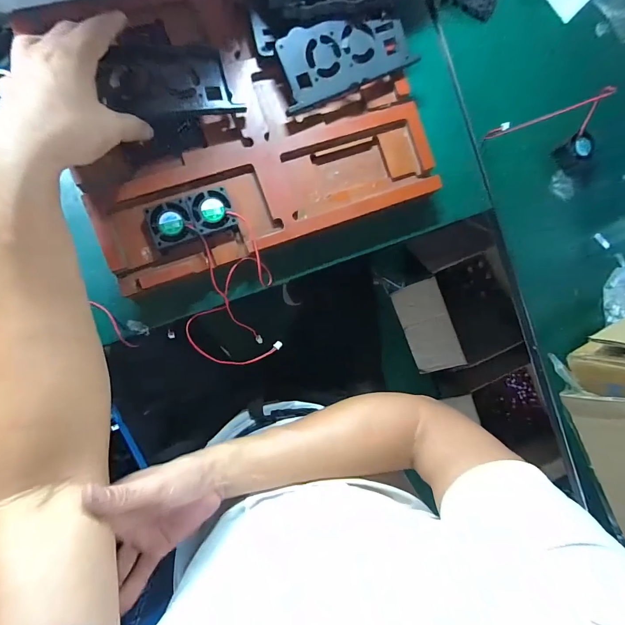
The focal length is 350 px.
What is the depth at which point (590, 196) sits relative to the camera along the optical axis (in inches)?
18.15

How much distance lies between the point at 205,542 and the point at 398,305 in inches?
34.66

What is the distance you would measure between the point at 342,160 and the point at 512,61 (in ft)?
0.96

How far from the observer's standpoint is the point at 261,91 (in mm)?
354

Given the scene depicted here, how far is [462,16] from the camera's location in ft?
1.40

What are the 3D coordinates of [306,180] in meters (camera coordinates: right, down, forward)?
(-0.007, -0.137, 0.365)

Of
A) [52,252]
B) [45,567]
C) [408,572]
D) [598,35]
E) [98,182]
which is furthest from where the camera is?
[598,35]

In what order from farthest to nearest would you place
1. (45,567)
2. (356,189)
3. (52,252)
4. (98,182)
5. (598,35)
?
1. (598,35)
2. (356,189)
3. (98,182)
4. (52,252)
5. (45,567)

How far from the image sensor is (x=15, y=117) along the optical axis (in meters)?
0.22

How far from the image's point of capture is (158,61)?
330 millimetres

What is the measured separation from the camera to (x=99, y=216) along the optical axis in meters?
0.32

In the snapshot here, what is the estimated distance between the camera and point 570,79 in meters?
0.49

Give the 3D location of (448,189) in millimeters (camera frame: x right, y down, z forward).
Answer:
(165, -149, 432)

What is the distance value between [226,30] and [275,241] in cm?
21.2

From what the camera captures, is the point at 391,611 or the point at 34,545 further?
the point at 391,611

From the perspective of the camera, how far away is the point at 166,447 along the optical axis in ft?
1.70

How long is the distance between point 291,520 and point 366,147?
399 mm

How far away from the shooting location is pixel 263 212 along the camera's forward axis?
1.164 feet

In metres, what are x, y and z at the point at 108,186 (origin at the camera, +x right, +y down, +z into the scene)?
(-0.194, -0.119, 0.327)

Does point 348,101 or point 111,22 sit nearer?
point 111,22

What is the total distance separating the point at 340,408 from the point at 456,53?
45.3cm

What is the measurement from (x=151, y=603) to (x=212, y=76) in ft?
1.58

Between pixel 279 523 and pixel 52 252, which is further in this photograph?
pixel 279 523
